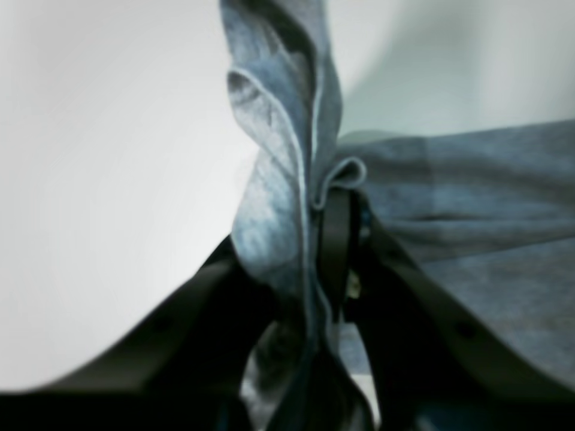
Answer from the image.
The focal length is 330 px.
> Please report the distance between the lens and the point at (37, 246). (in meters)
The depth is 0.298 meters.
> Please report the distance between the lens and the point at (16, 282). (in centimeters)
It's roughly 30.0 centimeters from the lens.
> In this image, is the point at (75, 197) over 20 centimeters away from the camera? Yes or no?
yes
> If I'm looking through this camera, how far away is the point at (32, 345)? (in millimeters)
About 295 millimeters.
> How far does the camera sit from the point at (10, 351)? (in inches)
About 11.7 inches.
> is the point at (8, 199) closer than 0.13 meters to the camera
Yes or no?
no
